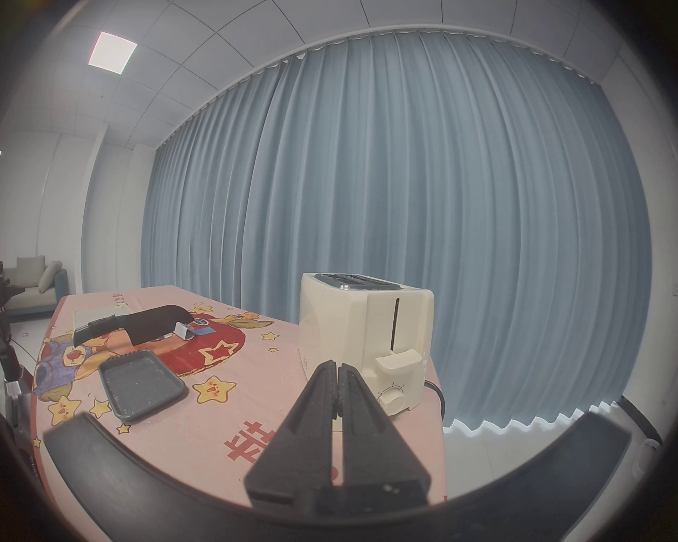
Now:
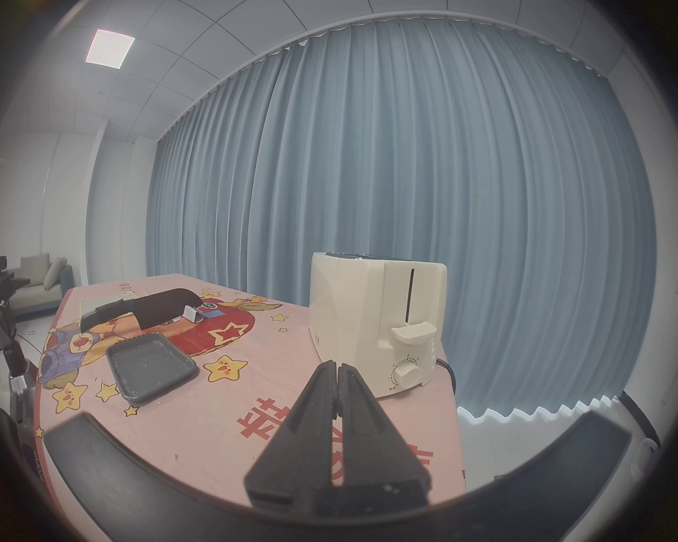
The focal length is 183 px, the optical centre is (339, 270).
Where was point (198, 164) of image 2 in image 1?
[195, 174]
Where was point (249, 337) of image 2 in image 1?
[239, 357]
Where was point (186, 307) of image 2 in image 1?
[178, 324]
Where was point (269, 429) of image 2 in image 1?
[255, 452]
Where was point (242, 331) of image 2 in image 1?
[231, 350]
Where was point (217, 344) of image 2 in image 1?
[207, 364]
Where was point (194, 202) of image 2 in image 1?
[189, 212]
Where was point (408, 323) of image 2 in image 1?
[393, 351]
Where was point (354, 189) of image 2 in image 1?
[348, 204]
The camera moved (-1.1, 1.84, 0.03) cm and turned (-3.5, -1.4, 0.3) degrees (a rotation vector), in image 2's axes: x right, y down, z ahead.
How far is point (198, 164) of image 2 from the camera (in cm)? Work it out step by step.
Match in image 1: (195, 174)
Lens distortion: too large to triangulate
Estimated depth ~ 142.2 cm
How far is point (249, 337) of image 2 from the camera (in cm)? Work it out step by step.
Match in image 1: (239, 357)
Lens distortion: too large to triangulate
Estimated depth ~ 30.2 cm
